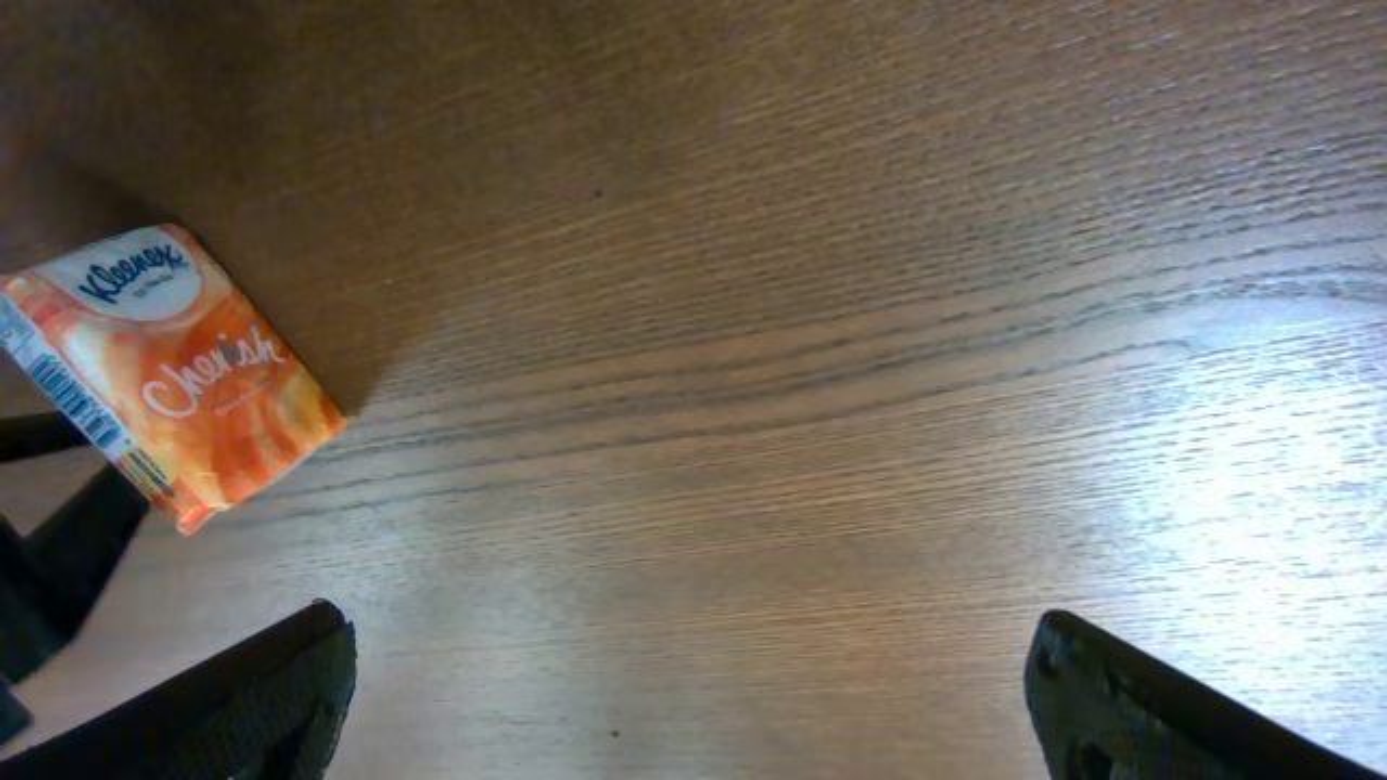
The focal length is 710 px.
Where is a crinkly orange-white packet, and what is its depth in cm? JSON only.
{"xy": [146, 345], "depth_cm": 18.7}
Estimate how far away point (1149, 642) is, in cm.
20.3
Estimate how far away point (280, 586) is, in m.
0.27
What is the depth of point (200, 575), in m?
0.28
